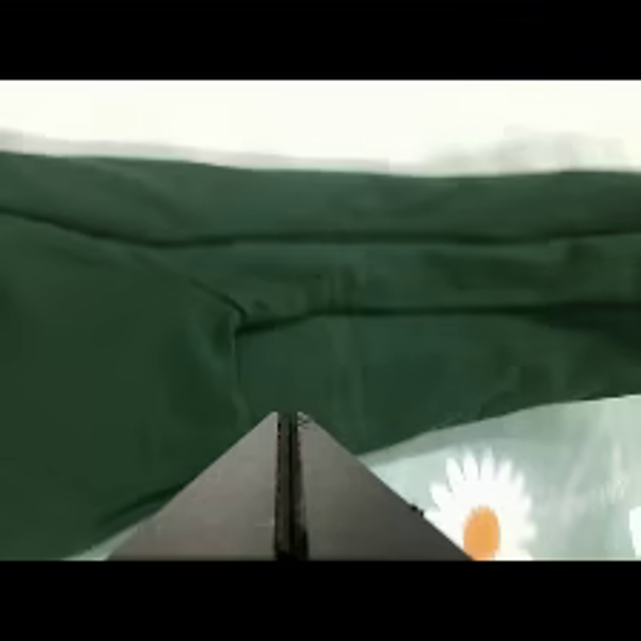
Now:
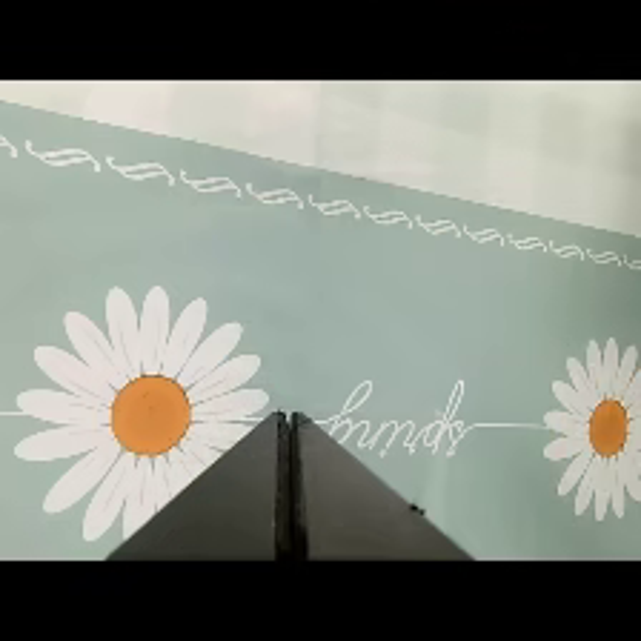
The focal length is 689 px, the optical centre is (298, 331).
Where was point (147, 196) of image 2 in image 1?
out of view
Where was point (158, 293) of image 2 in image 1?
out of view
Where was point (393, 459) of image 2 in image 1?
out of view
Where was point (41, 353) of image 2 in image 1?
out of view
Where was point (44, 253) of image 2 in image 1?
out of view
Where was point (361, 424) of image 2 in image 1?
out of view
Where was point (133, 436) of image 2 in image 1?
out of view
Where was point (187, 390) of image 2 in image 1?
out of view
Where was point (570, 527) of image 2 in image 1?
out of view
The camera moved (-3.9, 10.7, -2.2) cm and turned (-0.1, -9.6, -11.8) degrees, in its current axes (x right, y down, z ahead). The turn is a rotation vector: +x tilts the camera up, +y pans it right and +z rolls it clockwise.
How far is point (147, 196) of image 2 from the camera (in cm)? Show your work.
Match in image 1: out of view, so can't triangulate
Estimated depth ~ 32.5 cm
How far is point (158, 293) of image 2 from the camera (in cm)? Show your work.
Match in image 1: out of view, so can't triangulate
Estimated depth ~ 32.8 cm
